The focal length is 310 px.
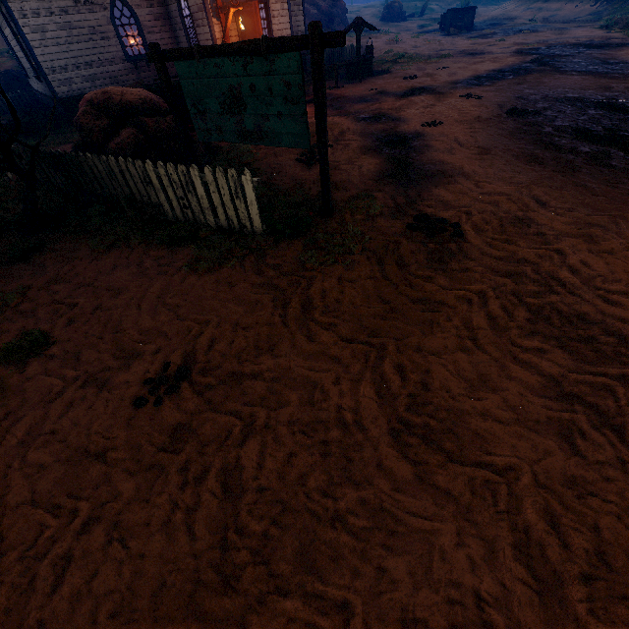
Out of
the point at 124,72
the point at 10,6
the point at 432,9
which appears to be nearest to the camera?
the point at 10,6

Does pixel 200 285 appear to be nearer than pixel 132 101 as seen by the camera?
Yes

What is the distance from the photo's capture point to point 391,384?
278 cm

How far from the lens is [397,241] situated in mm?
4496

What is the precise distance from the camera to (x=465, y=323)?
10.6 ft

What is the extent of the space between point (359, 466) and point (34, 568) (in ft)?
7.32

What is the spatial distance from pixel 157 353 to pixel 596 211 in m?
6.21

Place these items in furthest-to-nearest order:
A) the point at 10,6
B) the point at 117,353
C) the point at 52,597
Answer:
the point at 10,6 → the point at 117,353 → the point at 52,597

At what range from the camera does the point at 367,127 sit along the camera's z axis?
872cm

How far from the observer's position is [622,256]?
12.4 feet

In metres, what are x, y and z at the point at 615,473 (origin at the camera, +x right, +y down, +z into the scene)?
(2.02, 1.06, 2.11)

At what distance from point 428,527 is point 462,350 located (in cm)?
158

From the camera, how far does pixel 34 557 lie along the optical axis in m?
2.10

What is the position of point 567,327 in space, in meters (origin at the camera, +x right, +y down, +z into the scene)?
(2.45, 0.13, 3.04)

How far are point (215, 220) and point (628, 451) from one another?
18.0 feet

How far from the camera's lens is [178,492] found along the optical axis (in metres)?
2.30

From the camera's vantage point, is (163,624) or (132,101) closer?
(163,624)

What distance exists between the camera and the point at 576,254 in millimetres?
3889

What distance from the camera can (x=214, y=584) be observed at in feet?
6.23

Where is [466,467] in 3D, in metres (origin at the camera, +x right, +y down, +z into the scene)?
(1.07, 1.08, 2.21)

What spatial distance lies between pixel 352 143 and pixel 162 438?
7.69m

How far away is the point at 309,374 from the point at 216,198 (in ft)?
11.0

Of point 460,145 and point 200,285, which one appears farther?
point 460,145
